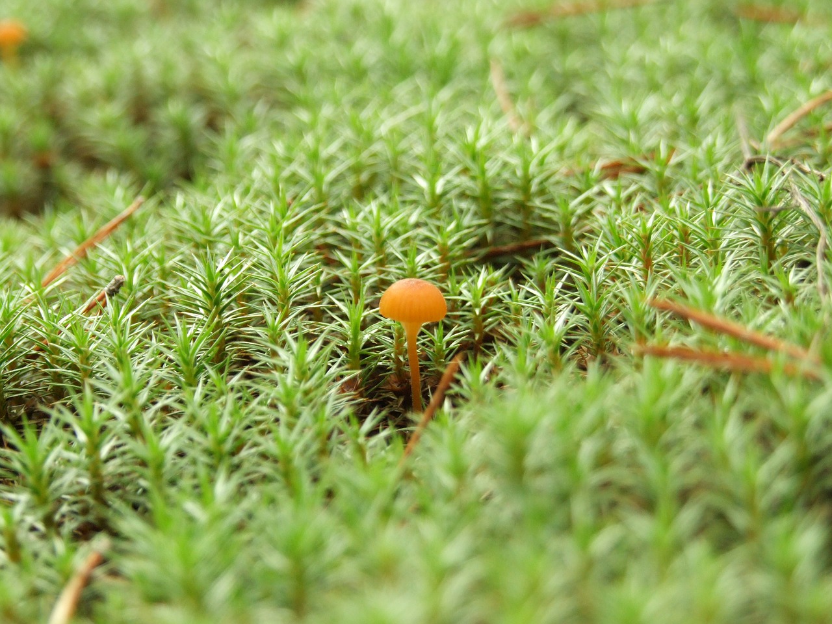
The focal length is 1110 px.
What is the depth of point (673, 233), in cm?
24.6
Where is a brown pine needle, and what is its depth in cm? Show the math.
Pixel: (722, 359)
Edges: (634, 348), (819, 376)
Size in the image = sqrt((819 - 634)**2 + (376 - 348)**2) = 187 px
Real size ~ 3.4 cm
Distance = focal length * real size / size in the image = 1110 * 3.4 / 187 = 20.2 cm
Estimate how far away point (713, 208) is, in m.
0.245
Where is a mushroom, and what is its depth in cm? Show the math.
Pixel: (412, 318)
Edges: (412, 278), (418, 411)
Size in the image = sqrt((418 - 412)**2 + (411 - 278)**2) = 133 px
Real size ~ 2.7 cm
Distance = focal length * real size / size in the image = 1110 * 2.7 / 133 = 22.5 cm
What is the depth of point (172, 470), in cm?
20.9
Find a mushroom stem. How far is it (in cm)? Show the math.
Pixel: (413, 363)
Edges: (411, 323), (418, 411)
Size in the image = sqrt((418 - 411)**2 + (411 - 323)**2) = 88 px
Real size ~ 1.8 cm
Distance = focal length * real size / size in the image = 1110 * 1.8 / 88 = 22.7 cm
